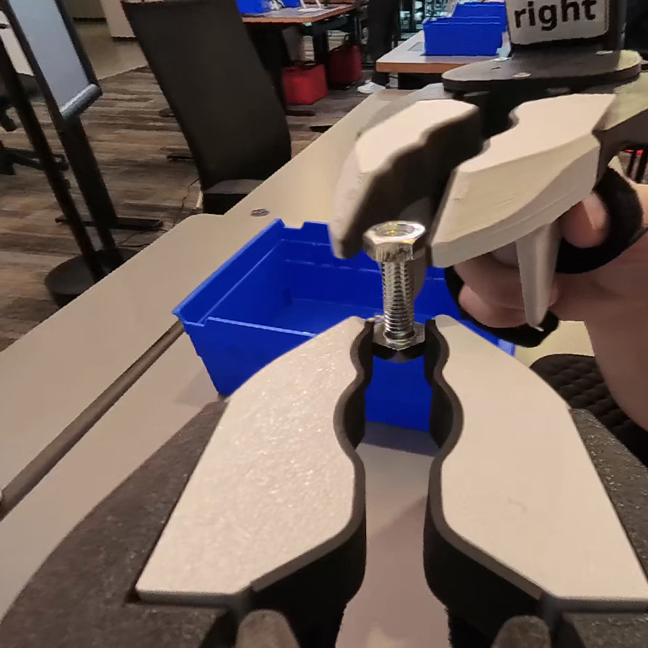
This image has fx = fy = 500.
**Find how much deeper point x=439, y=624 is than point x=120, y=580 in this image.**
24.0 cm

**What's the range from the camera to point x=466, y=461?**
7.9 cm

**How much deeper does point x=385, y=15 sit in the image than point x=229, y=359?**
327.2 cm

